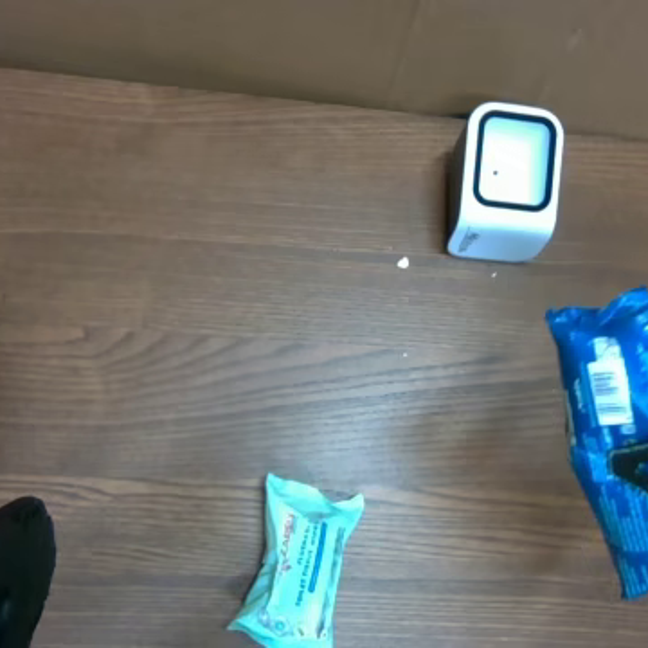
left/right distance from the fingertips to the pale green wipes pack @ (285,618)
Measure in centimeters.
4.8 centimeters left, approximately.
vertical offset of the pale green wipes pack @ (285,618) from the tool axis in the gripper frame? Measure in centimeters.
Move 30.0 centimeters down.
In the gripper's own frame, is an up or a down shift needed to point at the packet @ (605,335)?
Shift down.
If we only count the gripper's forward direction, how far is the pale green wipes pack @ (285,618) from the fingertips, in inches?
Looks like 8.3 inches.
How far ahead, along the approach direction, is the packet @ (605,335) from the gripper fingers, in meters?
The packet @ (605,335): 0.211 meters.
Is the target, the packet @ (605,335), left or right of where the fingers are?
Right.
